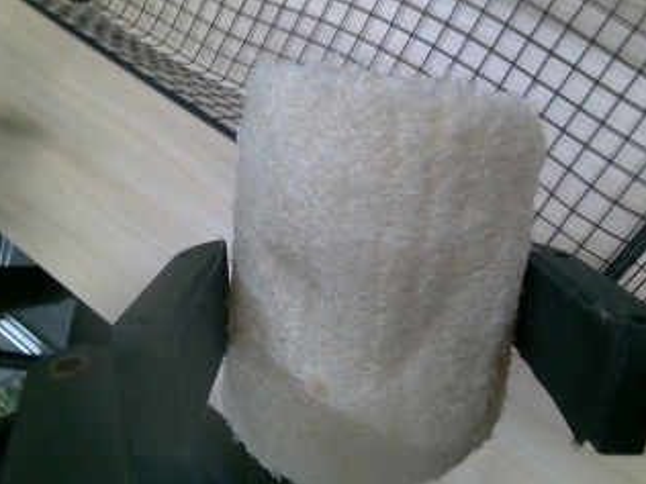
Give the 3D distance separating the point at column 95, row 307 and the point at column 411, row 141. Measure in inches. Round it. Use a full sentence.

Between the point at column 95, row 307 and the point at column 411, row 141, the distance is 14 inches.

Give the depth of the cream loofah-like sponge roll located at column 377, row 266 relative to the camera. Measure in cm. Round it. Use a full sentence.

Seen from the camera, the cream loofah-like sponge roll located at column 377, row 266 lies at a depth of 7 centimeters.

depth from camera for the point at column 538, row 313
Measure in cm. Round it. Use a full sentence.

The point at column 538, row 313 lies at roughly 9 centimeters from the camera.

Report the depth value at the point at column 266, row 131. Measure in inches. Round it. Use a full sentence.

The camera is separated from the point at column 266, row 131 by 3 inches.

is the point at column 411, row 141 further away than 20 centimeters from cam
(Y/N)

N

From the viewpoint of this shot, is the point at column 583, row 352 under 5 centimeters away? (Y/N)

N

